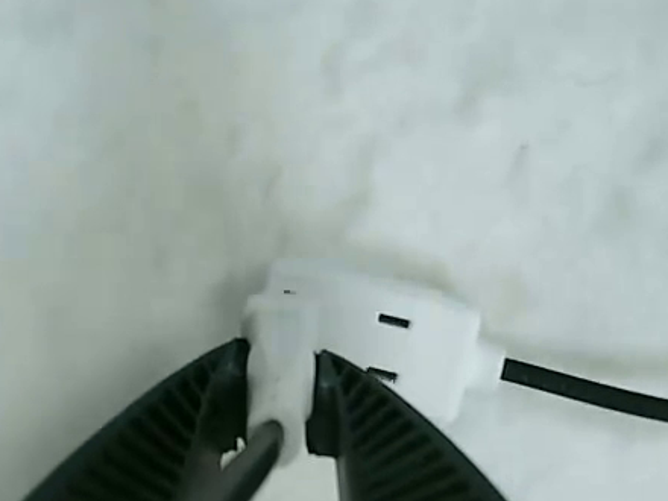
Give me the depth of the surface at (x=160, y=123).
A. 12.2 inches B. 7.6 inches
B.

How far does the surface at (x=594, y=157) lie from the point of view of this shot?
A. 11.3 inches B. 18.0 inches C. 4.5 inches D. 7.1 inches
D.

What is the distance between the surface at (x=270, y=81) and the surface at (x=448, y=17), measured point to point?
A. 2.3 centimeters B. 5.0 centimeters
B.

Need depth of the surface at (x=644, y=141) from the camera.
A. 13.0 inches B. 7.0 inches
B.

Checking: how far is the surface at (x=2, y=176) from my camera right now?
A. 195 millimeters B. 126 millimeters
A.

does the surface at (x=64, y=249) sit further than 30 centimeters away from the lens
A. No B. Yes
A.

